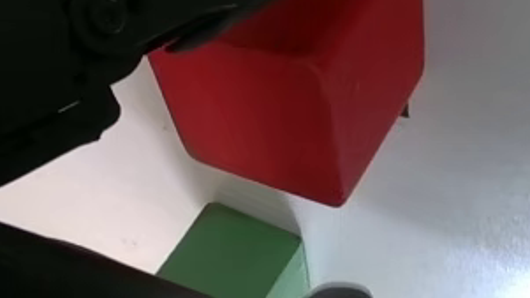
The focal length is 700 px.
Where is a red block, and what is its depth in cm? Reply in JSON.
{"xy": [289, 104], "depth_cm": 14.2}
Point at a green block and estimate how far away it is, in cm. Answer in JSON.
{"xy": [235, 256], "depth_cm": 29.0}
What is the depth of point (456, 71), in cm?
17.8
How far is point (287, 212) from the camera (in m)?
0.277
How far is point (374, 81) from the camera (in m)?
0.151
